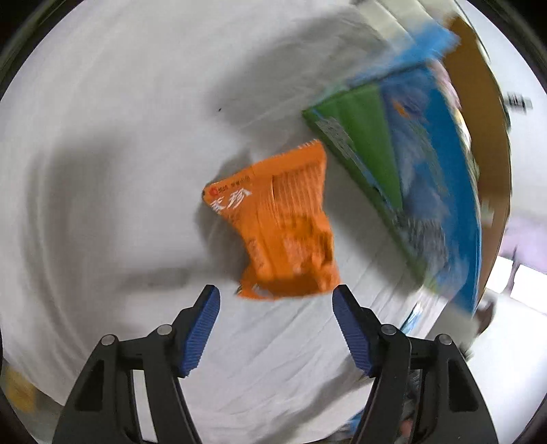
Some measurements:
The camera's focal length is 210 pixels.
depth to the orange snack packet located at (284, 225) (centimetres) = 11.6
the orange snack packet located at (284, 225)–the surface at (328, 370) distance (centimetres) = 23.3
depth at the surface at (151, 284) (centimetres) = 11.9
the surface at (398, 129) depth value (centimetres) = 9.3
